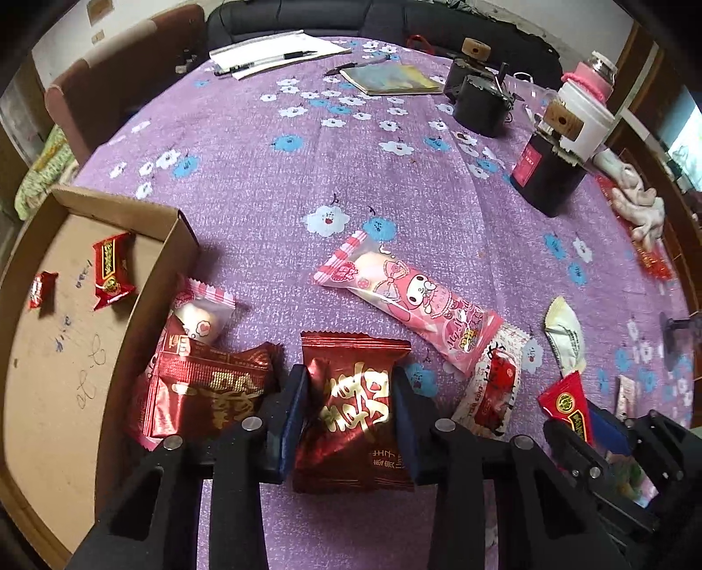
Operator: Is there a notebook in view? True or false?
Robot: true
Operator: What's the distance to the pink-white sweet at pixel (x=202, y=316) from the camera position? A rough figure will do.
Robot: roughly 118 millimeters
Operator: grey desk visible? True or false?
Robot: false
